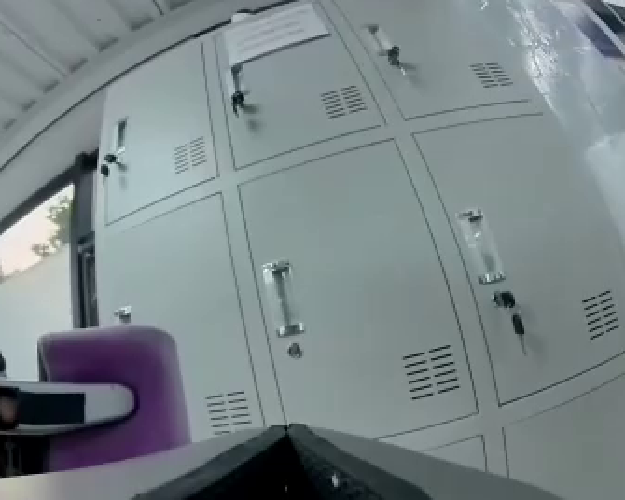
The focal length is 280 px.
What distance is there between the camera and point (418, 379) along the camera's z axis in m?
0.33

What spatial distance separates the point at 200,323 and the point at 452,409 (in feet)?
1.23

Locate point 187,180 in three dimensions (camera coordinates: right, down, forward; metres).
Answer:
(-0.217, -0.128, 0.466)

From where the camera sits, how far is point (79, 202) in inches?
55.92

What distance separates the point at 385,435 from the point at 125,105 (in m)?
0.84

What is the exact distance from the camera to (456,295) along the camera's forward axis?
1.176ft

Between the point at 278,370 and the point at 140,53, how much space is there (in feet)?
5.72

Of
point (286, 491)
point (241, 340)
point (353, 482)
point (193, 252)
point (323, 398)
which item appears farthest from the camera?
point (193, 252)

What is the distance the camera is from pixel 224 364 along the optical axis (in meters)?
0.37

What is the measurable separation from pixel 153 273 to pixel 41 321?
172.7 cm

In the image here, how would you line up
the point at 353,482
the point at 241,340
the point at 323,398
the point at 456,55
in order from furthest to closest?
the point at 456,55 → the point at 241,340 → the point at 323,398 → the point at 353,482

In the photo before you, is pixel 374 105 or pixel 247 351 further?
pixel 374 105

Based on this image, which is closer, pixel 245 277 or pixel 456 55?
pixel 245 277

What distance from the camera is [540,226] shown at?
0.37 m

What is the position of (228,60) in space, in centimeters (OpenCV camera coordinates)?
(-17.0, -41.3, 54.3)

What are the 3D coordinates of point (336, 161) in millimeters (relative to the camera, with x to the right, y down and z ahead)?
(38, -138, 436)

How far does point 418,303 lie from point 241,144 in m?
0.38

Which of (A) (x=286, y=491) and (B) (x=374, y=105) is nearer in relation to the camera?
(A) (x=286, y=491)

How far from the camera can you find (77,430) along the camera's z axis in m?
0.11

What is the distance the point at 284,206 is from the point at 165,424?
1.100ft

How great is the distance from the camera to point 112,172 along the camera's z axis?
0.51 meters

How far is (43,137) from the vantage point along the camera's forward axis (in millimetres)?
1335

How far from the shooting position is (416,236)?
388mm
